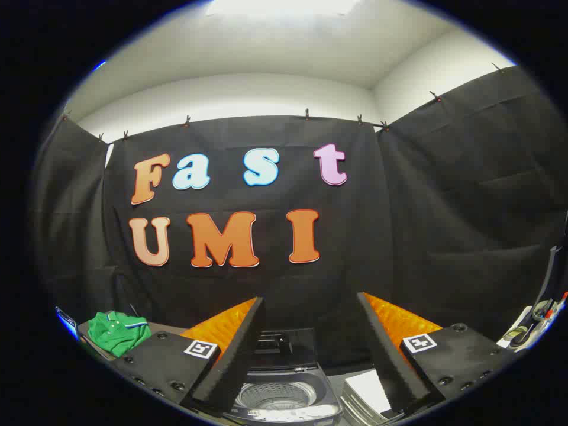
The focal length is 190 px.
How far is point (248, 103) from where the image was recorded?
4.306ft

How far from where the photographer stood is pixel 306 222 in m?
1.069

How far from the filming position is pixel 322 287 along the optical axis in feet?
3.311

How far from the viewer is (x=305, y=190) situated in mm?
1116

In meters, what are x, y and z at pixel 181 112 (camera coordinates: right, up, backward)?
(-0.867, 0.945, -1.217)

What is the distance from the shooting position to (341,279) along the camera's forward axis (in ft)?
3.353

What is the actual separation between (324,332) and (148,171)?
1.680m

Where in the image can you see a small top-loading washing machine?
(280,393)

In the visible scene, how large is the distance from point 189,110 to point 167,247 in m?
1.192

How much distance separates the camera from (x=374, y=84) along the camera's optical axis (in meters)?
1.515

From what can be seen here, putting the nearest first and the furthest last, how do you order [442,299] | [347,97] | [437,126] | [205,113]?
[442,299]
[437,126]
[205,113]
[347,97]

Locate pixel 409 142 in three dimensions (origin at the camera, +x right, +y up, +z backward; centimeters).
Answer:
(86.4, 58.9, -107.6)

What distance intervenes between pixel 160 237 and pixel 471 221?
178.0 centimetres

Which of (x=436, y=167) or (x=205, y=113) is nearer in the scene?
(x=436, y=167)

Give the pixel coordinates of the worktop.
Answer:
(161, 327)

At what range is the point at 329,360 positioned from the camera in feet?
3.061

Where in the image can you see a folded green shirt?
(118, 332)

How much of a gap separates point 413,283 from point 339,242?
56.7 centimetres

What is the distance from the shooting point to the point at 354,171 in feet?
3.849

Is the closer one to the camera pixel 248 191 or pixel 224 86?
pixel 248 191
